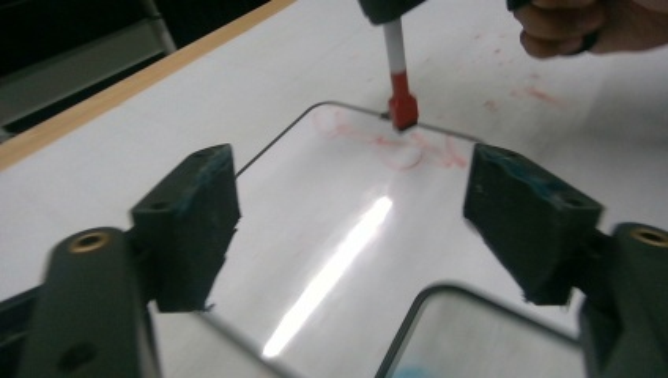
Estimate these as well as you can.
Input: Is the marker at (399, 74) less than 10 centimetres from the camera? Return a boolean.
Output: False
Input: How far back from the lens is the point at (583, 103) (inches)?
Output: 11.2 inches.
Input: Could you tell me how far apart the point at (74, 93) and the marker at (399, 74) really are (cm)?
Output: 158.9 centimetres.
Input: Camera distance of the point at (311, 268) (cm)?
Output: 20.1 centimetres.
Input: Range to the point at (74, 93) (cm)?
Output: 134.3 centimetres.
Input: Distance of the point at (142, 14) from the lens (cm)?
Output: 132.3 centimetres.
